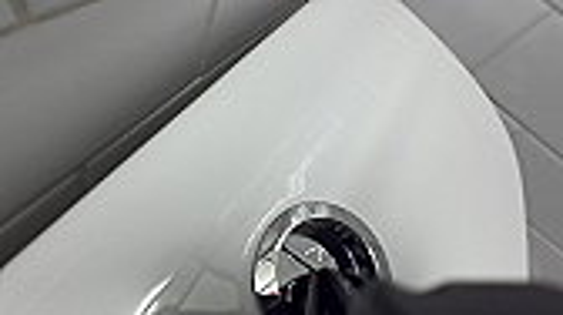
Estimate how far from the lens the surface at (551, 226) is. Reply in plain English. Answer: Close to 345 mm.
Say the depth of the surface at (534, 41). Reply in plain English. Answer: 259 mm from the camera.
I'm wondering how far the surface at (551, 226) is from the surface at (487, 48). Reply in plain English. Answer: My estimate is 225 mm.
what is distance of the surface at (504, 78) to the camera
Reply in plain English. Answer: It's roughly 286 mm from the lens.
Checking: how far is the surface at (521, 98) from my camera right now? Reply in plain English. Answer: Roughly 287 mm from the viewpoint.
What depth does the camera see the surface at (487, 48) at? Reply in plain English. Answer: The depth is 285 mm.
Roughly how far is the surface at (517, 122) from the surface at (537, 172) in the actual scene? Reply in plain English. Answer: approx 63 mm
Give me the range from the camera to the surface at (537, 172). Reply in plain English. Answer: It's 317 mm away.
